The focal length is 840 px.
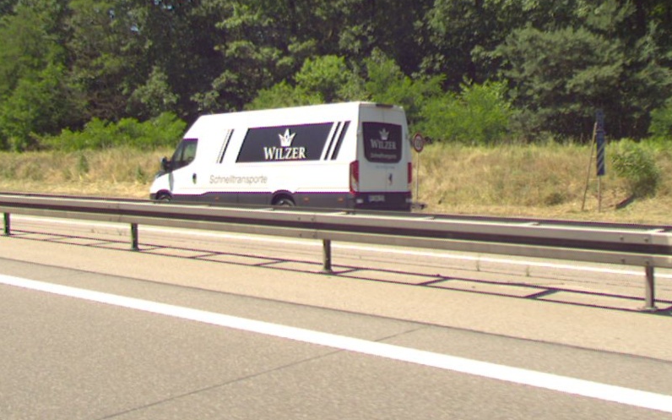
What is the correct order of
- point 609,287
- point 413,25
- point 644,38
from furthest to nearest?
point 413,25, point 644,38, point 609,287

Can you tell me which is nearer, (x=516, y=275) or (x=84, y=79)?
(x=516, y=275)

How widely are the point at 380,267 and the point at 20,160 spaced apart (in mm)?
53518

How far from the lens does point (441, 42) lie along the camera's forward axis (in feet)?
166

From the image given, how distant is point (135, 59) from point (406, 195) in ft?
217

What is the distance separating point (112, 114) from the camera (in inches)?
2799

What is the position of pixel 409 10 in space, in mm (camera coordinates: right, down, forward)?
(4515, -12080, 51863)

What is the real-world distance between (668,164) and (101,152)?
34.8 m

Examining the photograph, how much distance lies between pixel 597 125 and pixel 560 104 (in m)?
11.8

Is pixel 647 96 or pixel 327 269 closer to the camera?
pixel 327 269

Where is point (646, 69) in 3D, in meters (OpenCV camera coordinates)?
(16.51, -7.27, 44.71)

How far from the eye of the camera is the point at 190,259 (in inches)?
479

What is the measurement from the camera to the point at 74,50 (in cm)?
7016

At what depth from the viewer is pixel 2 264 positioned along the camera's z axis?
11.5m

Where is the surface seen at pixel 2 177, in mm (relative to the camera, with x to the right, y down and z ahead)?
(-22615, -2153, 56839)

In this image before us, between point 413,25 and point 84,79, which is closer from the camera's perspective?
point 413,25

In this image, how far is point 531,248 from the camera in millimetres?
8194

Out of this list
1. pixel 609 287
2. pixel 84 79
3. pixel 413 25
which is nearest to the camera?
pixel 609 287

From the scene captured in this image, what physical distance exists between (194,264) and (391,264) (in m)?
2.68

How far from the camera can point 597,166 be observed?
1096 inches

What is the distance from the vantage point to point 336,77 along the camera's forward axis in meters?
42.8

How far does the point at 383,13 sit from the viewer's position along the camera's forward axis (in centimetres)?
5308

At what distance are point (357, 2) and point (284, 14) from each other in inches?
429
